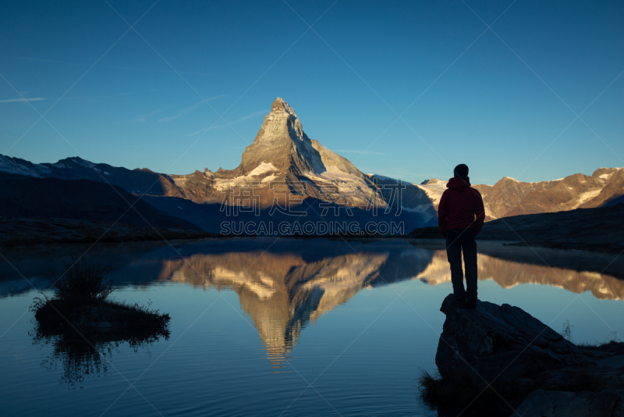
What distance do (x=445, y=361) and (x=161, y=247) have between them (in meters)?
58.8

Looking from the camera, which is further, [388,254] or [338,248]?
[338,248]

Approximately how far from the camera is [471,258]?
32.0 ft

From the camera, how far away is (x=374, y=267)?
40.4m

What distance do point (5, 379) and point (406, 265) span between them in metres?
36.4

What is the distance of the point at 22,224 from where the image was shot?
259ft

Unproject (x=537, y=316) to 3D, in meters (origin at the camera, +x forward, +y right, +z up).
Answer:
(17.25, 8.78, -4.21)

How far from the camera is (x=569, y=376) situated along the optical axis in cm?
781

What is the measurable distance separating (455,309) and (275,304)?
1118cm

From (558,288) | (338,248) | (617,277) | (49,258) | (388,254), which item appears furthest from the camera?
(338,248)

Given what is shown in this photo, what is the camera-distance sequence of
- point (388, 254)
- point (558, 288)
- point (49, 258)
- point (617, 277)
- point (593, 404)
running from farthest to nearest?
1. point (388, 254)
2. point (49, 258)
3. point (617, 277)
4. point (558, 288)
5. point (593, 404)

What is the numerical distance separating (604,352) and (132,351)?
1221cm

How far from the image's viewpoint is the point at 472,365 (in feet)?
29.3

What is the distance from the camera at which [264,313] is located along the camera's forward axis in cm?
1758

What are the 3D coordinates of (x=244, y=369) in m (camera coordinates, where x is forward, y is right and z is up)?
(10.77, -1.64, -3.92)

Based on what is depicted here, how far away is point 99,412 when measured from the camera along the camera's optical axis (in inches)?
321

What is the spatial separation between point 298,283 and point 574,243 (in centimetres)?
6663

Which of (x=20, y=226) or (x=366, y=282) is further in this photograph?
(x=20, y=226)

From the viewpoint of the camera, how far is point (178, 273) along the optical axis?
102 feet

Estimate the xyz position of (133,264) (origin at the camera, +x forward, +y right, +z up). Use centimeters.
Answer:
(3697, -1490, -466)

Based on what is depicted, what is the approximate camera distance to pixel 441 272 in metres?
36.5

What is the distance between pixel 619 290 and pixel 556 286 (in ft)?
10.4

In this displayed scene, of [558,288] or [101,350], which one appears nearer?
[101,350]
